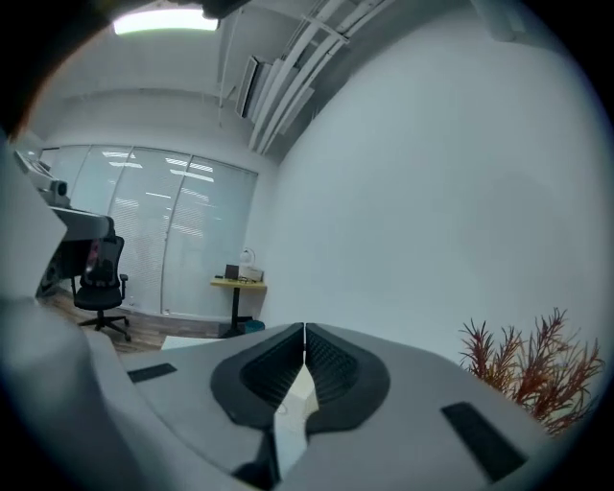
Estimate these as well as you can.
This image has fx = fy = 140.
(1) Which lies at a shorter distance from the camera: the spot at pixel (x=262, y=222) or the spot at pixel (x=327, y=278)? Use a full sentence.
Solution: Depth-wise, of the spot at pixel (x=262, y=222) and the spot at pixel (x=327, y=278), the nearer is the spot at pixel (x=327, y=278).
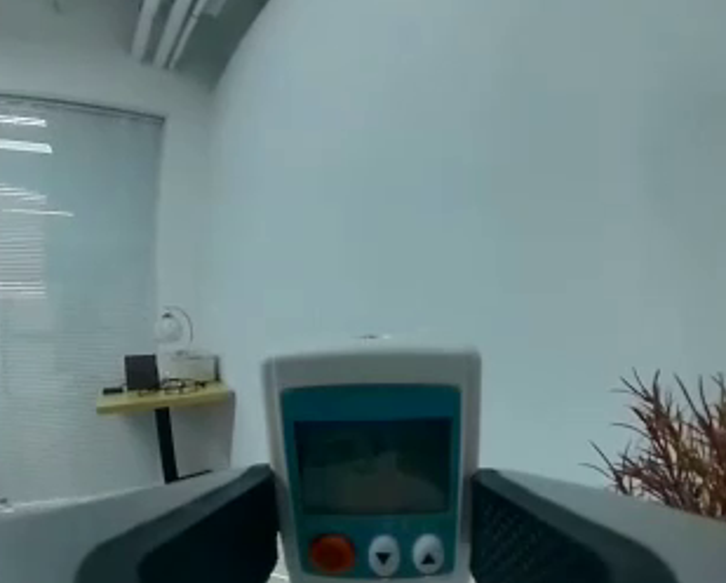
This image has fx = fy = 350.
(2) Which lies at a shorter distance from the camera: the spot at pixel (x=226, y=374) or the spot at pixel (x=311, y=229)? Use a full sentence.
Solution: Depth-wise, of the spot at pixel (x=226, y=374) and the spot at pixel (x=311, y=229), the nearer is the spot at pixel (x=311, y=229).
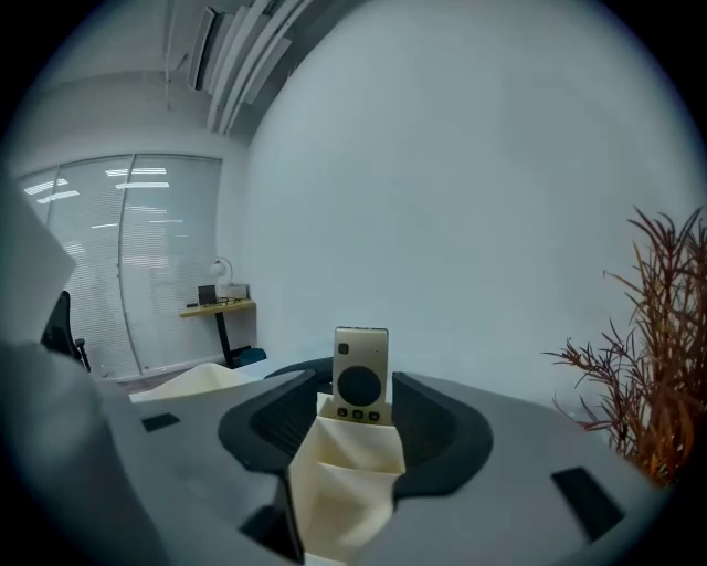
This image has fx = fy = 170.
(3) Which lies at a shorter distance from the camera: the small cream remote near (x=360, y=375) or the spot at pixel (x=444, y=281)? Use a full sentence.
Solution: Depth-wise, of the small cream remote near (x=360, y=375) and the spot at pixel (x=444, y=281), the nearer is the small cream remote near (x=360, y=375).
